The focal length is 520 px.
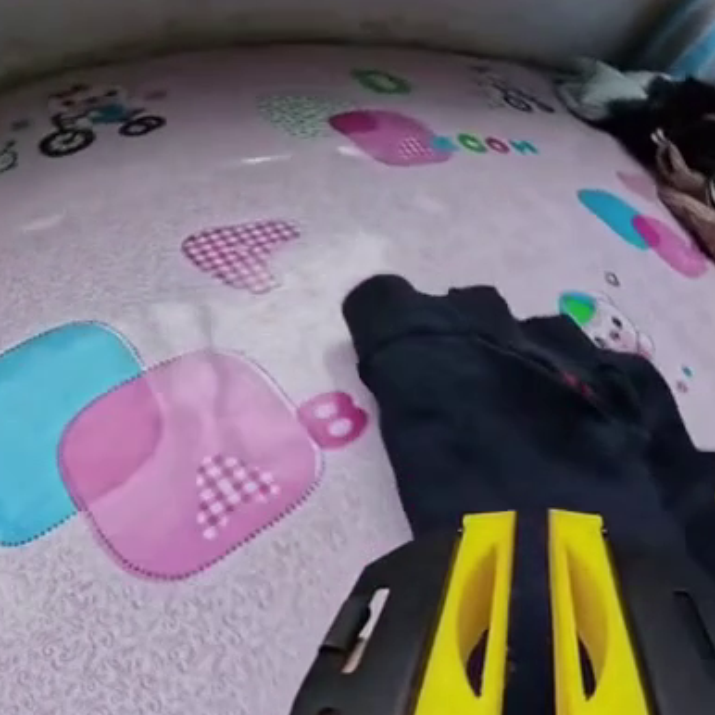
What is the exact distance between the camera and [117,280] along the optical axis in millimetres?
412

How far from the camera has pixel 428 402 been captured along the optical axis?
0.330 metres

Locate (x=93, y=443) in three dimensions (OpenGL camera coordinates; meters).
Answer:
(-0.169, -0.043, -0.318)

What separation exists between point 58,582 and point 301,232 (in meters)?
0.348

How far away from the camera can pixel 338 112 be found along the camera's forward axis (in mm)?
693

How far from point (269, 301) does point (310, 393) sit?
0.095 metres

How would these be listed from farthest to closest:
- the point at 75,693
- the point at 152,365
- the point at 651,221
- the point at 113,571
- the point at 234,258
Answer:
the point at 651,221, the point at 234,258, the point at 152,365, the point at 113,571, the point at 75,693

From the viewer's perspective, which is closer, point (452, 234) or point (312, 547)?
point (312, 547)

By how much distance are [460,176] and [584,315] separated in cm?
25.0

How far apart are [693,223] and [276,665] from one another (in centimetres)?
93.2

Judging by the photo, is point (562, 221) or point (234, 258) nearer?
point (234, 258)

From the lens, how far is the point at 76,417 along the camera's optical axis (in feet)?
1.074

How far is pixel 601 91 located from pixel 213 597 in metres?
1.200

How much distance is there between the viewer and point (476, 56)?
109.3cm

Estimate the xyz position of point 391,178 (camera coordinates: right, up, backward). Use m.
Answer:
(0.030, 0.205, -0.604)

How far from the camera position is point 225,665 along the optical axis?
0.801ft

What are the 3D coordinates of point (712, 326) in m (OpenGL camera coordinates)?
(0.480, 0.072, -0.624)

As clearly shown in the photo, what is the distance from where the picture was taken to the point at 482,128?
0.798m

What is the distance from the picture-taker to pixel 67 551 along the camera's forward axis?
270 mm

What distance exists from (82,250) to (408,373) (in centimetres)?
29.7

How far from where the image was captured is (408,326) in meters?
0.364

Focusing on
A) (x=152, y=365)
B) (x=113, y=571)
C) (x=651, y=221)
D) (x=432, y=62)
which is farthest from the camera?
(x=432, y=62)

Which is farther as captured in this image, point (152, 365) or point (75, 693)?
point (152, 365)
